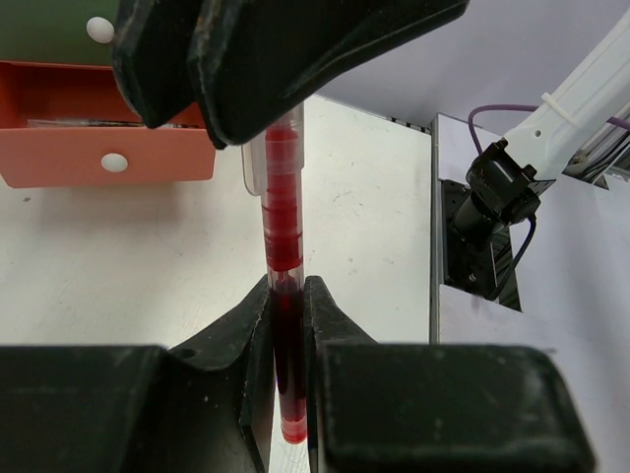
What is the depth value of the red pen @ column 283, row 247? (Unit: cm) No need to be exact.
10 cm
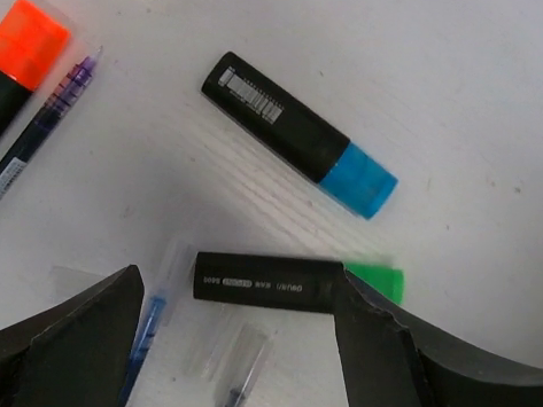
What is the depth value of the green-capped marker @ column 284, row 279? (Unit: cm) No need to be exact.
22 cm
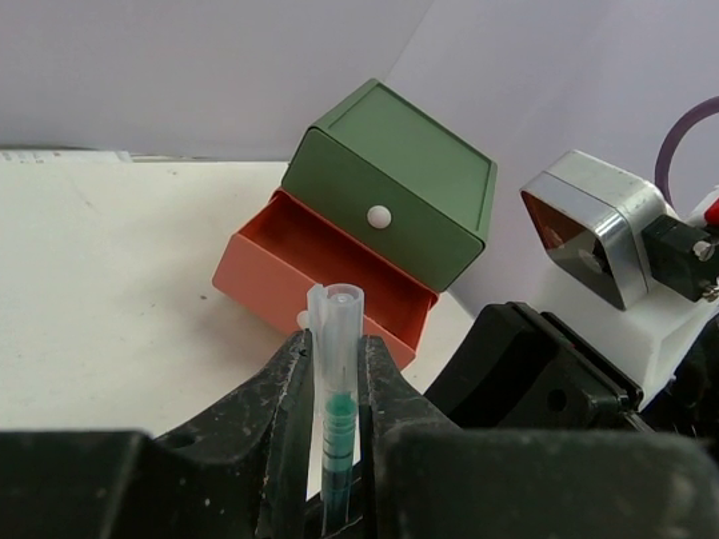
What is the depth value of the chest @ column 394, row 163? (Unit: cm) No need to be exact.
48 cm
